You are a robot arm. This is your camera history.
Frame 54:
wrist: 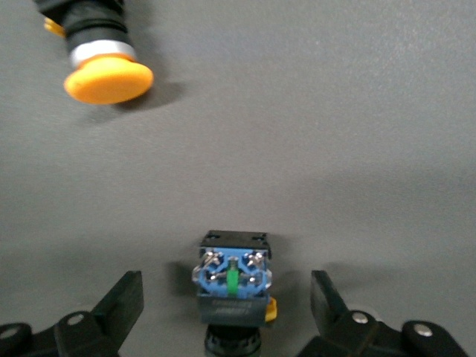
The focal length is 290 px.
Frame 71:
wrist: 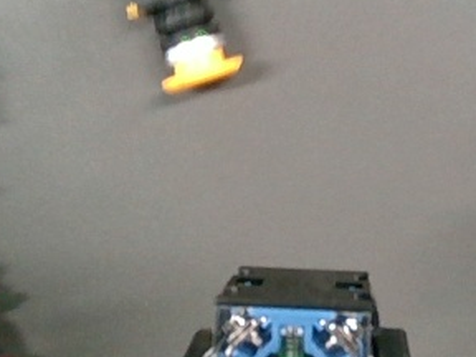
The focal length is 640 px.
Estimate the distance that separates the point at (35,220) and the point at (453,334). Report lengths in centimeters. 23.1
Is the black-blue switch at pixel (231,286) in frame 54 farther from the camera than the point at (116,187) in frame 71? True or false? False.
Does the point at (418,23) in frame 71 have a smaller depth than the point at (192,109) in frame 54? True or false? False.
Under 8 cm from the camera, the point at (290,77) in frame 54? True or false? False.
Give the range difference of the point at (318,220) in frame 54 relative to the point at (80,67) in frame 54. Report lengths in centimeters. 3.1
